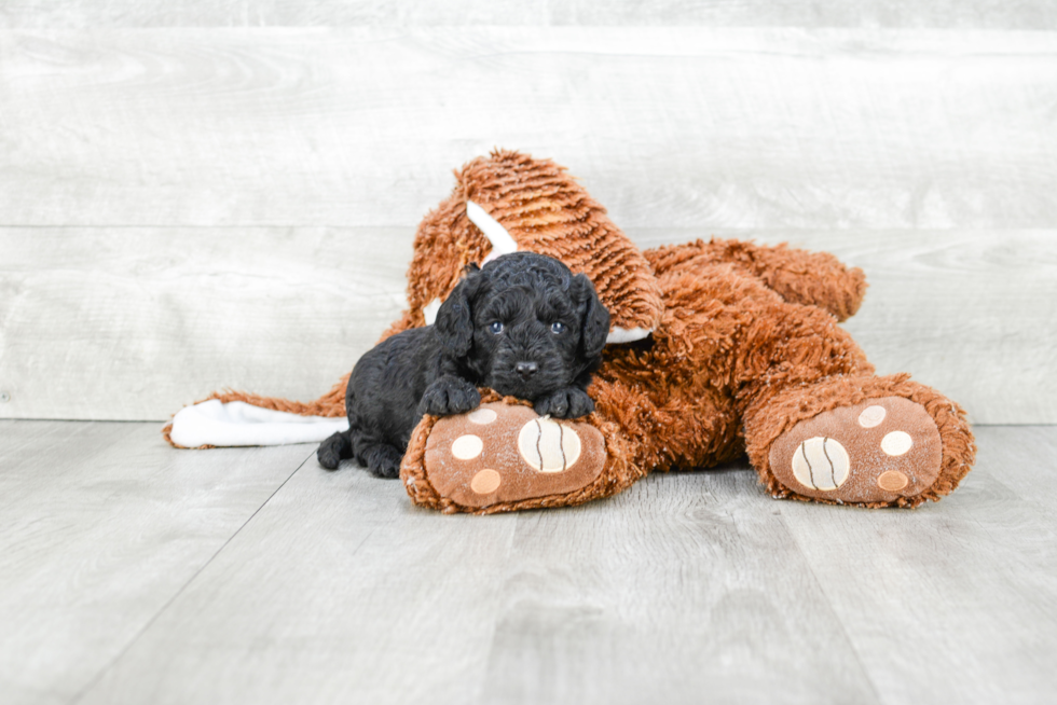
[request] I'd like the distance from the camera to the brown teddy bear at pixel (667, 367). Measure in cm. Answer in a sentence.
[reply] In this image, the depth of the brown teddy bear at pixel (667, 367) is roughly 116 cm.
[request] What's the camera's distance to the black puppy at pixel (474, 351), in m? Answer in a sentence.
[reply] The black puppy at pixel (474, 351) sits 1.06 m from the camera.
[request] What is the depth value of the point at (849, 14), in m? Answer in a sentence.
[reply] Along the camera's viewing axis, the point at (849, 14) is 1.37 m out.
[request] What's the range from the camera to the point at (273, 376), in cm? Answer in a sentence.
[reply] From where the picture was taken, the point at (273, 376) is about 142 cm away.
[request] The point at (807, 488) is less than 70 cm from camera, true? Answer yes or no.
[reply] No
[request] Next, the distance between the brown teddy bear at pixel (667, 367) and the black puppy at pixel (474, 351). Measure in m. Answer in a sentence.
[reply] Measured point to point, the brown teddy bear at pixel (667, 367) and the black puppy at pixel (474, 351) are 0.19 m apart.
